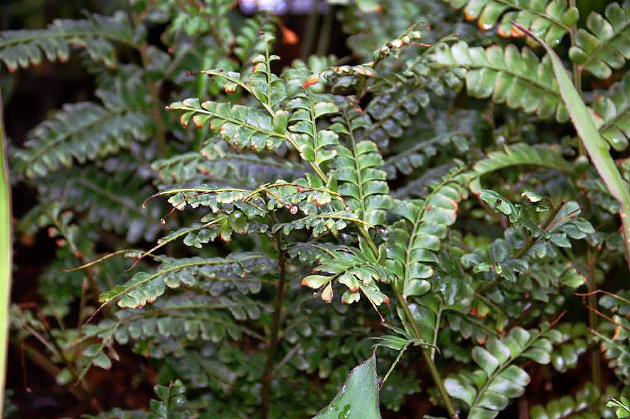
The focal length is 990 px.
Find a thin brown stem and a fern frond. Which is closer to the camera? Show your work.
Thin brown stem: at (593, 315), depth: about 73.0 cm
Fern frond: at (191, 276), depth: about 62.4 cm
Compare the depths: 62.4 < 73.0
Closer: fern frond
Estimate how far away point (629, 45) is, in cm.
72.6
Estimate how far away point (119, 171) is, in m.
0.942
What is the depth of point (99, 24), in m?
0.896
